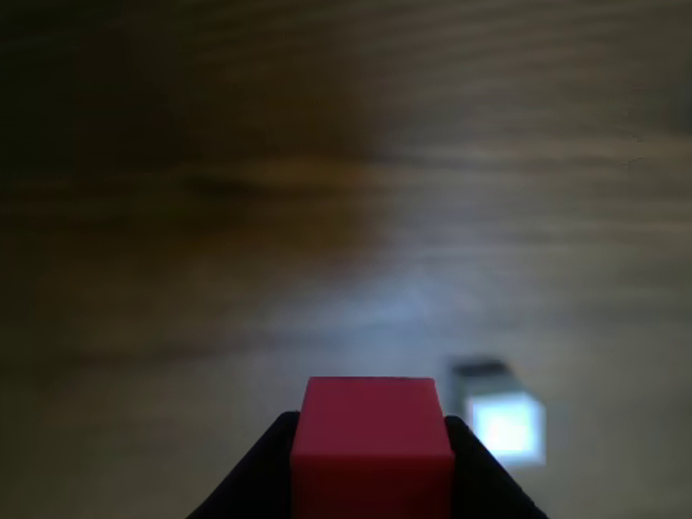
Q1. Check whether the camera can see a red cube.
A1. yes

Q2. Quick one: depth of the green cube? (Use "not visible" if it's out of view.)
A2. not visible

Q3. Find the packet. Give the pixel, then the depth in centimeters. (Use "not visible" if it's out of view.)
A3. not visible

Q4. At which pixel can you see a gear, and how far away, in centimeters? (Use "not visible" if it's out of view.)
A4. not visible

